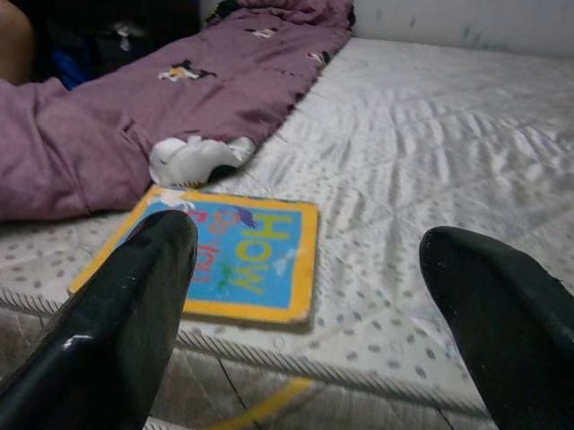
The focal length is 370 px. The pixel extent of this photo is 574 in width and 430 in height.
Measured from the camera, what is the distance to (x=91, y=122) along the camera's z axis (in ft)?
1.292

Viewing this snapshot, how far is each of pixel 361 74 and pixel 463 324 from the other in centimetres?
90.7

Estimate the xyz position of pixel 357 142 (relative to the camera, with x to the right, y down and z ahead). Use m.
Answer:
(0.107, -0.113, 0.563)

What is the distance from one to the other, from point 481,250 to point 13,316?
33.0cm

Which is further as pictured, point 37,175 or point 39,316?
point 37,175

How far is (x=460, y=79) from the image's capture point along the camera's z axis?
90.5 centimetres

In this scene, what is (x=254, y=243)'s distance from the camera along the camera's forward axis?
34.4cm

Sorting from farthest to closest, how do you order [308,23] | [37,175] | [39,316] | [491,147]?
[308,23], [491,147], [37,175], [39,316]

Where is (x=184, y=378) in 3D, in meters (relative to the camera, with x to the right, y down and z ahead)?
(-0.074, 0.116, 0.259)

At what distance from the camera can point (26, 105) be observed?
0.387 meters

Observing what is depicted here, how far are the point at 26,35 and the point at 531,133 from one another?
1146mm

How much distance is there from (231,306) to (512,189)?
0.390 m

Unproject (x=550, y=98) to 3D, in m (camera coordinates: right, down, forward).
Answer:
(0.584, -0.260, 0.806)

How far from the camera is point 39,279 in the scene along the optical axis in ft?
0.995

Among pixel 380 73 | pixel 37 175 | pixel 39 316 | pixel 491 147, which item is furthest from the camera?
pixel 380 73

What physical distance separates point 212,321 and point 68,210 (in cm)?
20.0

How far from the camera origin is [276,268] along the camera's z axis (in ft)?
1.040

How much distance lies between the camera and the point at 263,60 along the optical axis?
0.855 meters

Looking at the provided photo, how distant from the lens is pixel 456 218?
0.402 m

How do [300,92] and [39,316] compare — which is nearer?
[39,316]

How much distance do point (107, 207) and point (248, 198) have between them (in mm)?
148

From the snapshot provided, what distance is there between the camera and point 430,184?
1.514 ft

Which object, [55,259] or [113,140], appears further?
[113,140]
